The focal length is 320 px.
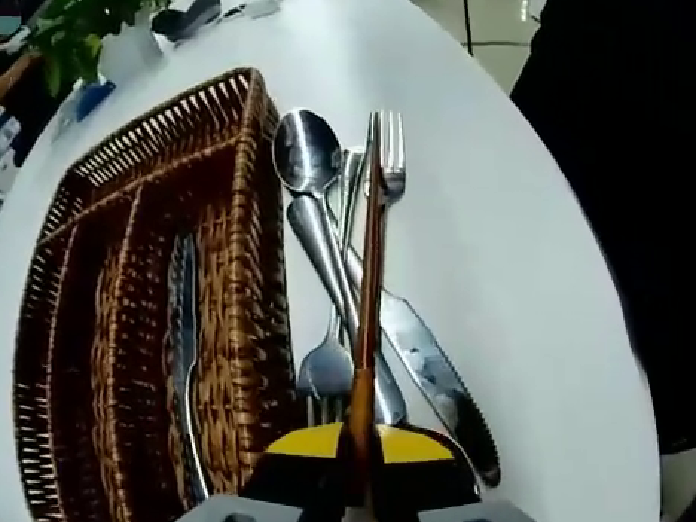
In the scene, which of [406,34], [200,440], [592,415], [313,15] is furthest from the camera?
[313,15]

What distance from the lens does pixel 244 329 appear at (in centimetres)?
11.6

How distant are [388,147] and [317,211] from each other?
0.068 metres

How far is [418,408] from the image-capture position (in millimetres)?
134

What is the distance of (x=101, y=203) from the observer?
0.585ft

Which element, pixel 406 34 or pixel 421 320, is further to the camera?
pixel 406 34

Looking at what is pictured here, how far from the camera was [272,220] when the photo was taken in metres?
0.177

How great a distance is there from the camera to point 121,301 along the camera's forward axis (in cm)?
13.9

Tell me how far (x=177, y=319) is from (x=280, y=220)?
0.088 metres

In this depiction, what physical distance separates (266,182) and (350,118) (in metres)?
0.094

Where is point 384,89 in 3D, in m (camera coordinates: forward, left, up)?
(0.237, -0.029, 0.145)

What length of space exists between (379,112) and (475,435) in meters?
0.223

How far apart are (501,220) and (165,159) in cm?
28.4

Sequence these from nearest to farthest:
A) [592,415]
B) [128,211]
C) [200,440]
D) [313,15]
1. [592,415]
2. [200,440]
3. [128,211]
4. [313,15]

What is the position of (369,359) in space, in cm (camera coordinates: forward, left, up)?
(13.5, -0.9, -4.4)

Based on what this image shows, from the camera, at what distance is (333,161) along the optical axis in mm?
190

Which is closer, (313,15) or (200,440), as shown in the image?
(200,440)

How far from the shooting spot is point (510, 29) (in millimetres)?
1563

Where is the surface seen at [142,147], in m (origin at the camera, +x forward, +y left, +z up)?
(0.246, 0.204, 0.113)

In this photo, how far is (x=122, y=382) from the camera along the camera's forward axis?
0.123 meters

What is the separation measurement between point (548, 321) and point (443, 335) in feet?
0.188

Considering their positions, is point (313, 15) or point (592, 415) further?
point (313, 15)

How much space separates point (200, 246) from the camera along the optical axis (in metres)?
0.191
